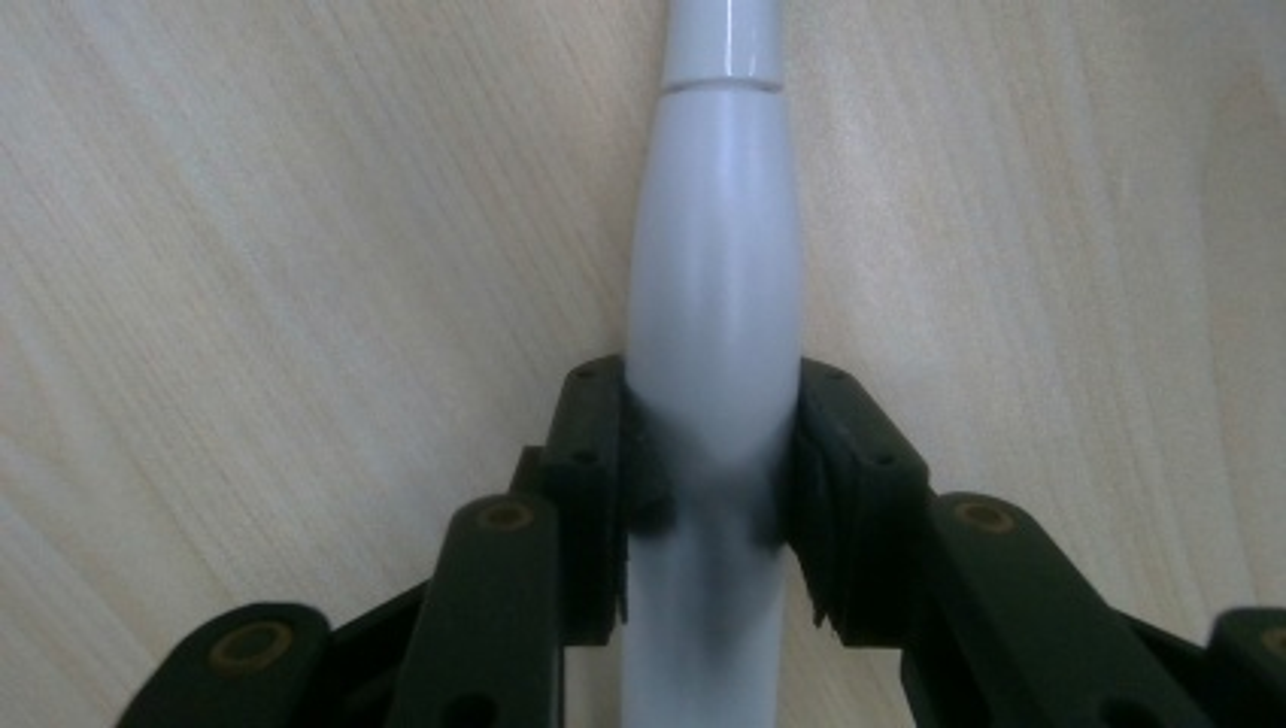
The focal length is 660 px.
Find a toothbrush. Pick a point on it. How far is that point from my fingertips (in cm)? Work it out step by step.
Where the fingertips would meet: pixel (694, 402), depth ≈ 11.2 cm
Toothbrush: pixel (714, 304), depth ≈ 7.7 cm
Ahead = object depth − fingertip depth = 7.7 − 11.2 = -3.5 cm
Right of the fingertips ≈ 0.0 cm
Down from the fingertips ≈ -1.3 cm
Distance = √(ahead² + right² + down²) = √((-3.5)² + 0.0² + (-1.3)²) = 3.7 cm
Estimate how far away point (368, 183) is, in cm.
10.4
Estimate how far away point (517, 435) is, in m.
0.115
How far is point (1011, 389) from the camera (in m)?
0.113
